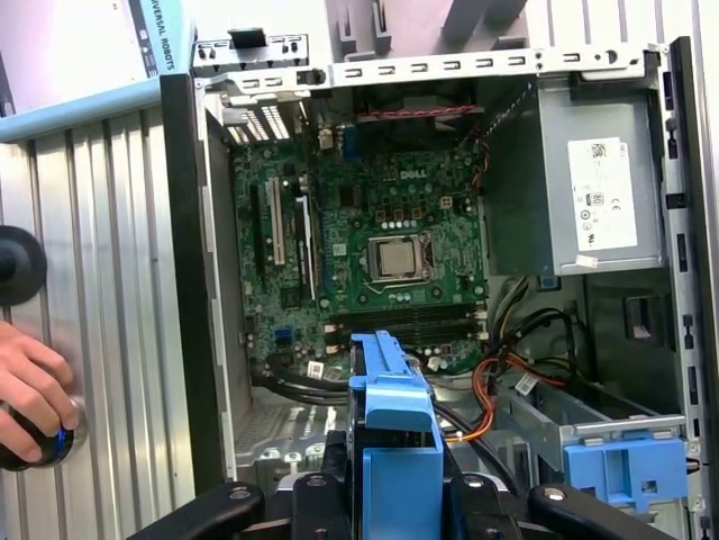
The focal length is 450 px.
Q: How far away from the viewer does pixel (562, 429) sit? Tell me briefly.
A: Roughly 30.7 centimeters from the viewpoint.
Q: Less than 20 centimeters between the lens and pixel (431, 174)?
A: no
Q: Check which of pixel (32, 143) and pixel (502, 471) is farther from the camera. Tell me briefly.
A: Probably pixel (32, 143).
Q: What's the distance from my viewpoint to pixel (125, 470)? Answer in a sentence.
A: The camera is 46.1 centimeters from pixel (125, 470).
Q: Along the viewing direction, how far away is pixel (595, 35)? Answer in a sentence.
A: The depth is 47.2 centimeters.
